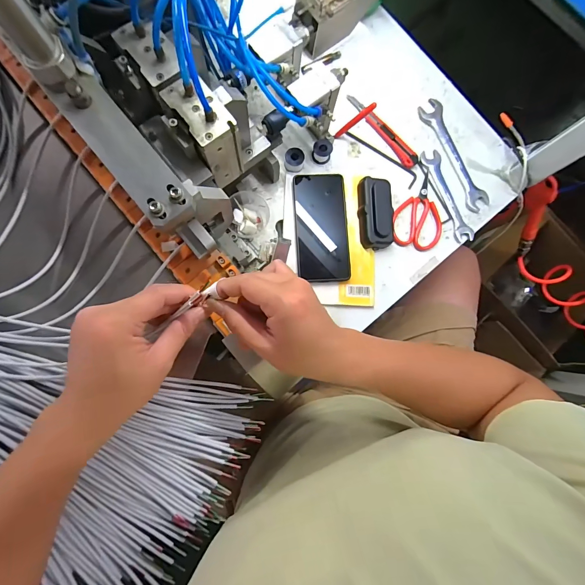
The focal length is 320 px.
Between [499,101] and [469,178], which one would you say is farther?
[499,101]

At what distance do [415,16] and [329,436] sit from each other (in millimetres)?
1705

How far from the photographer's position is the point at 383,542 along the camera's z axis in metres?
0.210

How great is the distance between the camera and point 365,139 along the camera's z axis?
522 mm

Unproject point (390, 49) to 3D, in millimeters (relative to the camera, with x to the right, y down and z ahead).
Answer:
(166, -412, 537)

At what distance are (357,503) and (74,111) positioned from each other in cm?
39.8

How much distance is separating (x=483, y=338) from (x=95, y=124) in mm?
1027

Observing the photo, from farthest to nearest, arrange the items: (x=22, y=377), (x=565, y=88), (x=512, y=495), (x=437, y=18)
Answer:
(x=437, y=18) → (x=565, y=88) → (x=22, y=377) → (x=512, y=495)

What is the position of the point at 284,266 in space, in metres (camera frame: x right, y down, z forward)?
(-0.008, -0.026, 0.312)

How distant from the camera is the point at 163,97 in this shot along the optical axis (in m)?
0.301

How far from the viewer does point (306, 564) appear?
21.5 cm

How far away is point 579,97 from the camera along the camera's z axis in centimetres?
78.0

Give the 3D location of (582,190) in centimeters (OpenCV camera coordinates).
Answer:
(74.0, -25.9, 80.9)

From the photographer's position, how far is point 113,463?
31.1 centimetres

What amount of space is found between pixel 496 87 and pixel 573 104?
1.146ft

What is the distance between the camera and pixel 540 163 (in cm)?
46.9

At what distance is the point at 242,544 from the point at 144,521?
12.9 centimetres

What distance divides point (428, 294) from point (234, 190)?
40.7 centimetres

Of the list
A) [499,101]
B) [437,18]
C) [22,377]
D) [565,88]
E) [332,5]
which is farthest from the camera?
[437,18]

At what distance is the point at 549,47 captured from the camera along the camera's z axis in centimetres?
88.7

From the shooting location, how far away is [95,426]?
23.5 centimetres

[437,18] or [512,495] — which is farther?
[437,18]

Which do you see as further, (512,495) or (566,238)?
(566,238)
